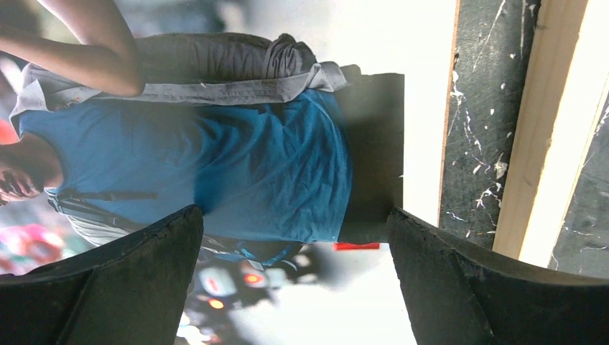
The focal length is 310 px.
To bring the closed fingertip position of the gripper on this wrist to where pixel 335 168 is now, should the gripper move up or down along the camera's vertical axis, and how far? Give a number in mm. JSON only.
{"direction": "up", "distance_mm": 21}

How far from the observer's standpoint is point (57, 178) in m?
0.141

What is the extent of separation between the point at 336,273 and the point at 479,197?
8.4cm

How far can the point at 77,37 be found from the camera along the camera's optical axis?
0.354 ft

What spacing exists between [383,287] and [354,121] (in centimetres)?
10.6

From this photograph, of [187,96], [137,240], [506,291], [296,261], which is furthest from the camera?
[296,261]

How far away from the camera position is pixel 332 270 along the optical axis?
0.173 m

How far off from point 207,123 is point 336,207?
7.0 centimetres

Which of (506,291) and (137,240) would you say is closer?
(506,291)

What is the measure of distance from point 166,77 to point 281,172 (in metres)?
0.060

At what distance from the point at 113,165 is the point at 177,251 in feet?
0.174

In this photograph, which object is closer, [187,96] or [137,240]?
[137,240]

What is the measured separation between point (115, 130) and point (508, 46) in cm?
15.6

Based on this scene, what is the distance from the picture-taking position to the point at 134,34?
10.7 centimetres

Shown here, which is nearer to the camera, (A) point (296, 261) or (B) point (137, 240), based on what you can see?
(B) point (137, 240)

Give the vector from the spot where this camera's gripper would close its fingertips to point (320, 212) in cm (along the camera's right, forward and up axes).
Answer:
(1.3, 0.1, 0.0)

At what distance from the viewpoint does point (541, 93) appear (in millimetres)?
118

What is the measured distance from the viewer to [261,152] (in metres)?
0.133

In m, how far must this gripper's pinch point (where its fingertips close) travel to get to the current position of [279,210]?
0.007

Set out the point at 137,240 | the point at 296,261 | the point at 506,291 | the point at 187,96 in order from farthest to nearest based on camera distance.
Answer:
the point at 296,261, the point at 187,96, the point at 137,240, the point at 506,291

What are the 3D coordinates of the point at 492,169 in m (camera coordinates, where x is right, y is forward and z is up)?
(0.089, 0.141, 0.003)

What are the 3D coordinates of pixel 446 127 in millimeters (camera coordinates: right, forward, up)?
(60, 125, 20)

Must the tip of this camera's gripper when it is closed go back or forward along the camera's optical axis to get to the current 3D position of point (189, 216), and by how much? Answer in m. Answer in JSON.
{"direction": "back", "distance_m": 0.018}

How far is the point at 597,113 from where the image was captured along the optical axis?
4.88 inches

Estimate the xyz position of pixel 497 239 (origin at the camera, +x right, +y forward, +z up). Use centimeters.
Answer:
(10.4, 16.1, -3.3)

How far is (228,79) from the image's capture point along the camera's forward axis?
4.57 inches

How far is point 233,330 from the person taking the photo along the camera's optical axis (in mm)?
207
